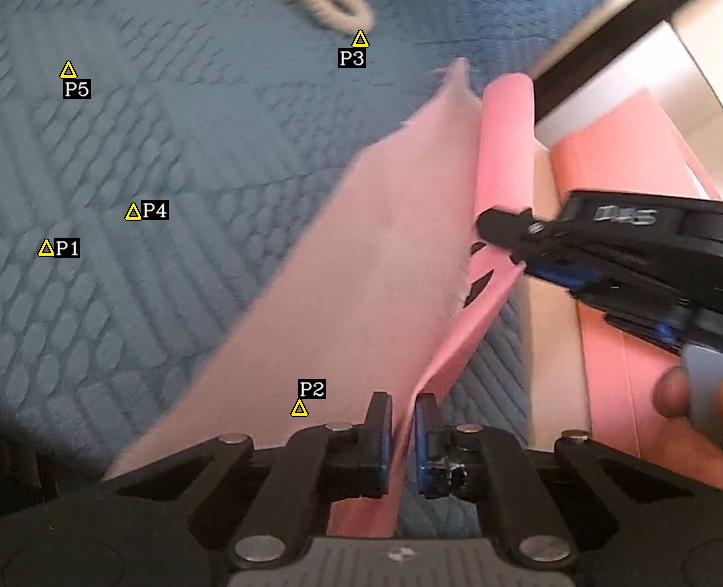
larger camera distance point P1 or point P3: point P3
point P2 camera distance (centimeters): 18.2
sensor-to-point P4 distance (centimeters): 17.1
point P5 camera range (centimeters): 17.3
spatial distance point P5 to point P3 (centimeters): 21.7
